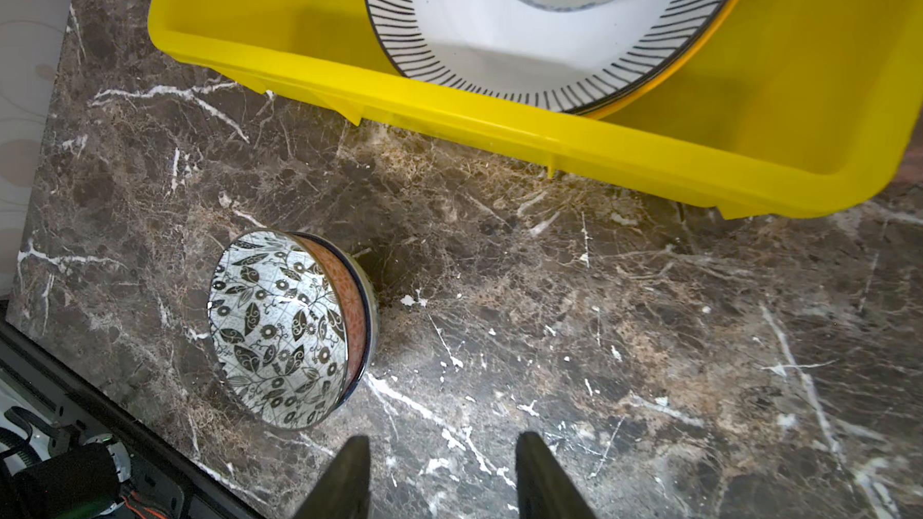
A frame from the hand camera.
> Where does the bowl located at (x=291, y=301) sit, left or right, with respect to the gripper?
Relative to the gripper, the bowl located at (x=291, y=301) is on the left.
> After a 10cm push forward along its pointing axis, is the end effector still shy of the bowl located at (x=291, y=301)?
Yes.
